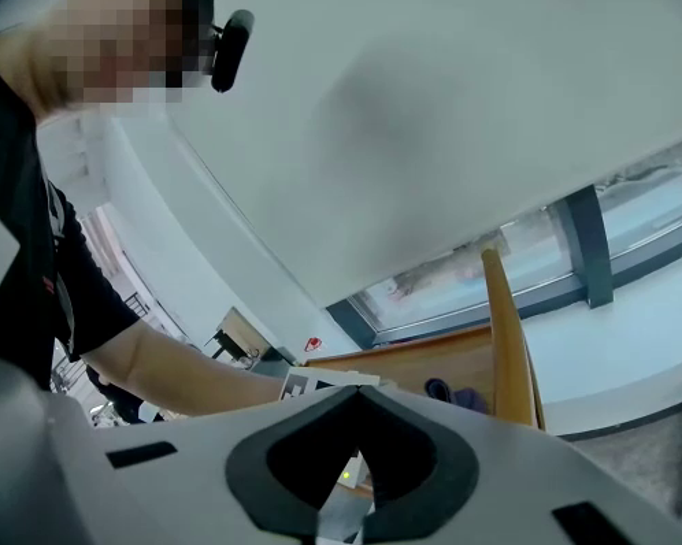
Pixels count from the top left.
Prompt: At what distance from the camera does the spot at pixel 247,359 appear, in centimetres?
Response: 73.4 cm

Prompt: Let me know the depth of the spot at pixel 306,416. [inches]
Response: 2.8 in

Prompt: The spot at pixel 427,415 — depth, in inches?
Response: 2.6 in

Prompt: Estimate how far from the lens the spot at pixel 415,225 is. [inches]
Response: 19.0 in

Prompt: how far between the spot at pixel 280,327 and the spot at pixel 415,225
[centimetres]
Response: 59.5 cm

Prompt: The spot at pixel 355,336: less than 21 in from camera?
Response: No

